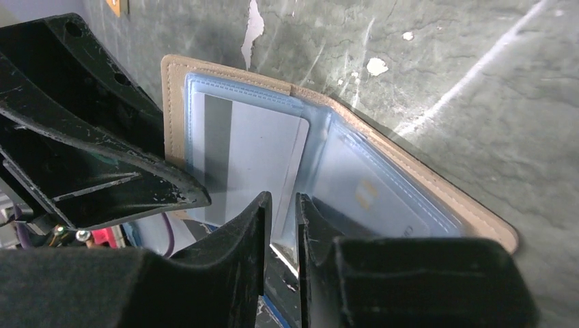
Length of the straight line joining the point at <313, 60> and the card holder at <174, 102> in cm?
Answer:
6.6 centimetres.
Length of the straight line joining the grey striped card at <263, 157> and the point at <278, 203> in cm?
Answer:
2.9 centimetres.
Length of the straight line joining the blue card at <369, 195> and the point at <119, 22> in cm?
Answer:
38.8 centimetres.
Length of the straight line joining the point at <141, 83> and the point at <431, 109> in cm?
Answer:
35.7 centimetres.
